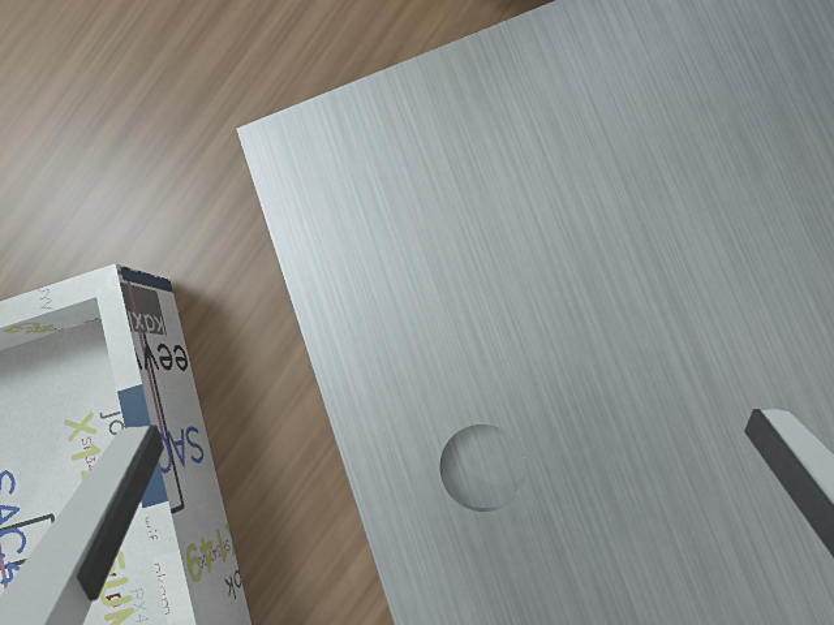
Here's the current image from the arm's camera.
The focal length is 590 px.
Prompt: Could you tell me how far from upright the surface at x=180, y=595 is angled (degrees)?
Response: 90

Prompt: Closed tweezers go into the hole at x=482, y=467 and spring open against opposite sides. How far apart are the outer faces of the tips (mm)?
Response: 22

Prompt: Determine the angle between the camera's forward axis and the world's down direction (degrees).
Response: 9

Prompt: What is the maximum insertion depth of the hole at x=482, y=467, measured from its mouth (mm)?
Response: 5

